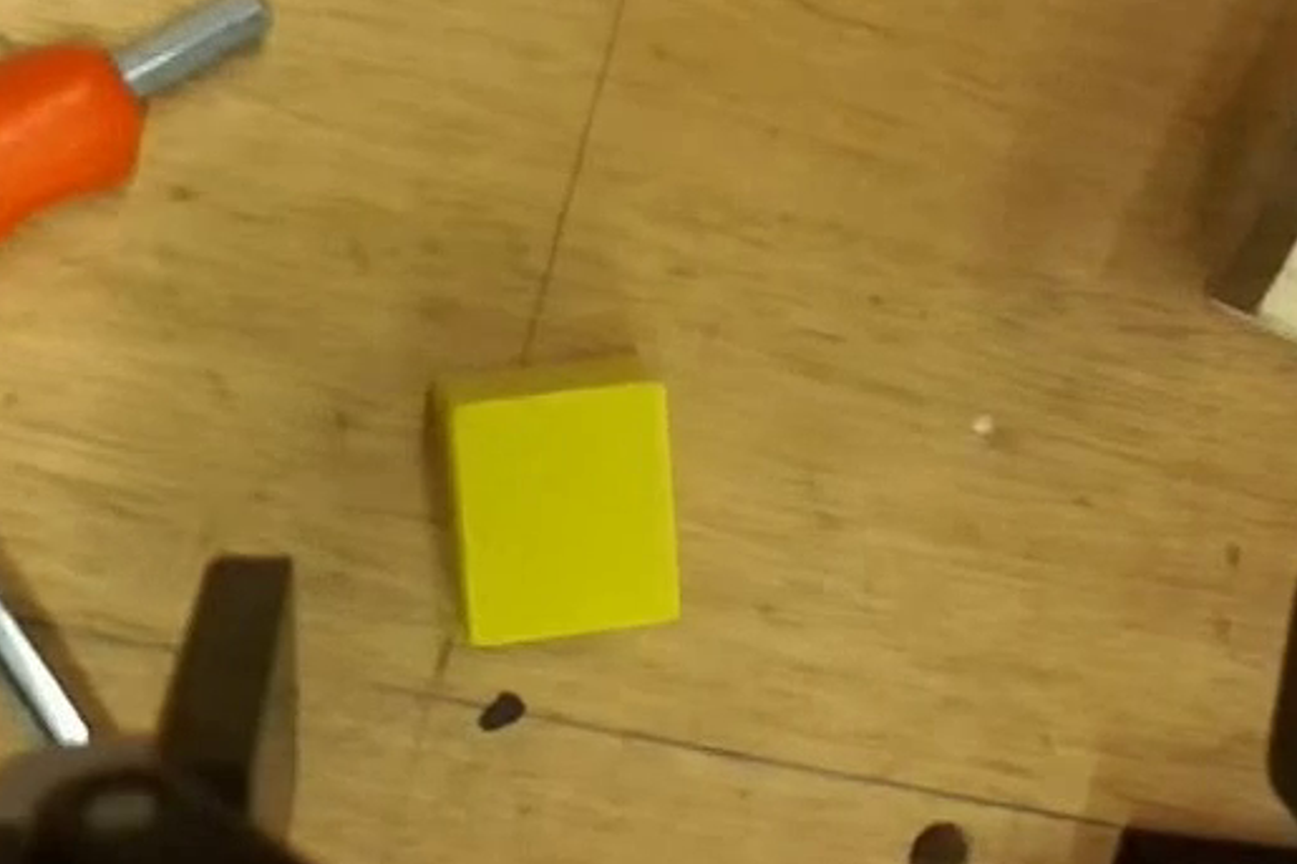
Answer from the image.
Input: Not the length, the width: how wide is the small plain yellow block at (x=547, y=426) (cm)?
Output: 2.7 centimeters
